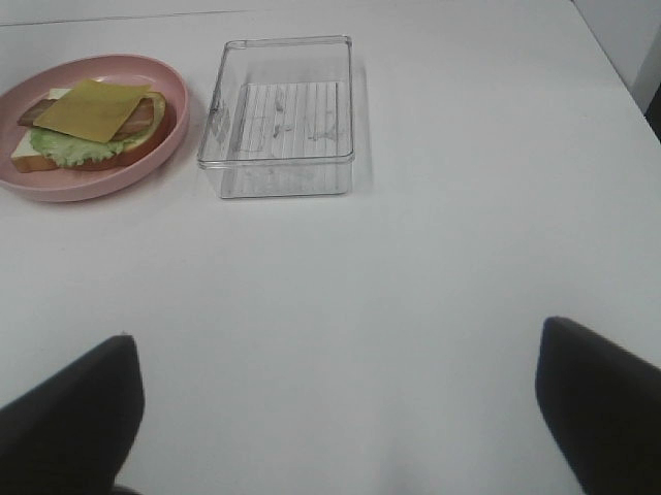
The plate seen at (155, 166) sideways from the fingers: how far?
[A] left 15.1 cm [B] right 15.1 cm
[A] left 15.1 cm
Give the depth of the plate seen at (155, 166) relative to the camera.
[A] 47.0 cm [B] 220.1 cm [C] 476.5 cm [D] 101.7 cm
[A] 47.0 cm
